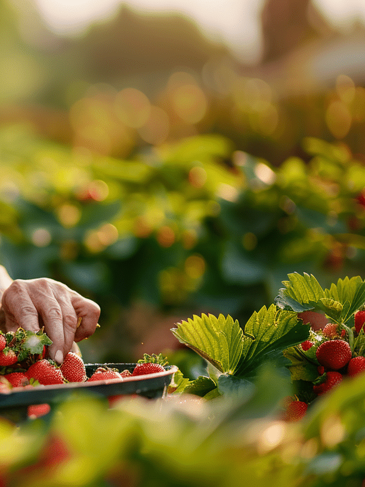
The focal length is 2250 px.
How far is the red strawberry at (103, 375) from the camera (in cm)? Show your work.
Edge pixels: (87, 379), (122, 376)
Real size: about 3.6 cm
Size in pixels = sqrt((122 - 87)^2 + (379 - 376)^2) = 35 px
Distance = focal length * real size / size in pixels = 2250 * 3.6 / 35 = 231.4 cm
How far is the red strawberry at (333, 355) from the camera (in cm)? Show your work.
Edge pixels: (315, 354), (351, 354)
Real size: about 3.8 cm
Size in pixels = 351 - 315 = 36 px
Distance = focal length * real size / size in pixels = 2250 * 3.8 / 36 = 237.5 cm
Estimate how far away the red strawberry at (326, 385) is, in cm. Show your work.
Edge pixels: (316, 394), (338, 372)
Real size: about 3.3 cm
Size in pixels = sqrt((338 - 316)^2 + (394 - 372)^2) = 31 px
Distance = focal length * real size / size in pixels = 2250 * 3.3 / 31 = 239.5 cm
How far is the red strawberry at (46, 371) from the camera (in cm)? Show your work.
Edge pixels: (24, 373), (62, 373)
Real size: about 4.0 cm
Size in pixels = 62 - 24 = 38 px
Distance = focal length * real size / size in pixels = 2250 * 4.0 / 38 = 236.8 cm
